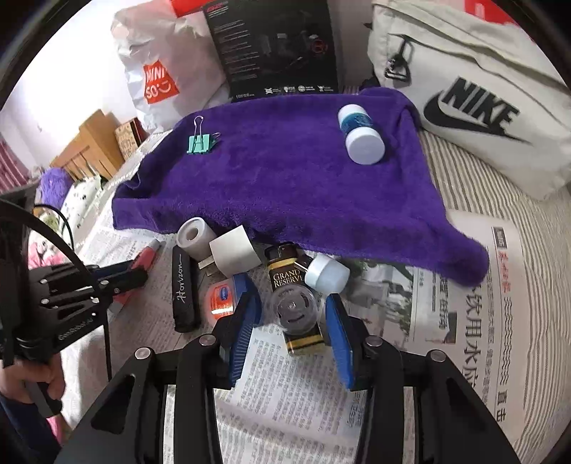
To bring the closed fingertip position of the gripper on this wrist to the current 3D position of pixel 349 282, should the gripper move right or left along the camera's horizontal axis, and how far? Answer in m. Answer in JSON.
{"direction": "right", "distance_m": 0.039}

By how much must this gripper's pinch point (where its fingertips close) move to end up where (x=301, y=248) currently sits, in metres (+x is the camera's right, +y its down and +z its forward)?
(0.007, -0.032, 0.033)

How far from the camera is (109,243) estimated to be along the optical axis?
22.2 centimetres

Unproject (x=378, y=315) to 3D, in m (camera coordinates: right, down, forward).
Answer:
(0.057, 0.047, 0.129)

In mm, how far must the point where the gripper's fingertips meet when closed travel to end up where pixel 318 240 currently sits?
46

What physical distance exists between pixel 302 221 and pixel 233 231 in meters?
0.05

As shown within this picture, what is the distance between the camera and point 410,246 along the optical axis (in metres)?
0.12

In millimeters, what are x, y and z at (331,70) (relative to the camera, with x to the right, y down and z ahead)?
(66, -281, 272)

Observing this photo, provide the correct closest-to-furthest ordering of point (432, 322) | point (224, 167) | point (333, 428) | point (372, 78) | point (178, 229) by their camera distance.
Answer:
point (333, 428)
point (432, 322)
point (178, 229)
point (224, 167)
point (372, 78)

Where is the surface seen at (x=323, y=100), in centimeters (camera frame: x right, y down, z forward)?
(4.3, -18.5, 24.0)

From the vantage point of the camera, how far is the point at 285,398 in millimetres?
109

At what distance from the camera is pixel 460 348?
100 mm

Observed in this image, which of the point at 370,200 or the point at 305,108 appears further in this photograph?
the point at 305,108

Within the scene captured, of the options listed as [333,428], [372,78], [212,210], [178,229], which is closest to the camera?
[333,428]

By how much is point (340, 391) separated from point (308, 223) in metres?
0.11

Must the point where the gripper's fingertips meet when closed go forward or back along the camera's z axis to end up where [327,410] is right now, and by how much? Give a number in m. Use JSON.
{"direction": "back", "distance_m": 0.029}

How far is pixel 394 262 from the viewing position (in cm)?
14.5

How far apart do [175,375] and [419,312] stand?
14.1 centimetres

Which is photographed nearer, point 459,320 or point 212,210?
point 459,320

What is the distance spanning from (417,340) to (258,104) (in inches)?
12.87

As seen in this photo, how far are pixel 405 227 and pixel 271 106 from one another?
252 millimetres

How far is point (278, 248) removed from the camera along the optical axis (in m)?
0.16

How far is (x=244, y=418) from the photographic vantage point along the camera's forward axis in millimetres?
102

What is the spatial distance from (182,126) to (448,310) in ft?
1.33

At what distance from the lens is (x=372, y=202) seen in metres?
0.17

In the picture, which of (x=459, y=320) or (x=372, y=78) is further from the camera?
(x=372, y=78)

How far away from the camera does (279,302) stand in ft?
0.39
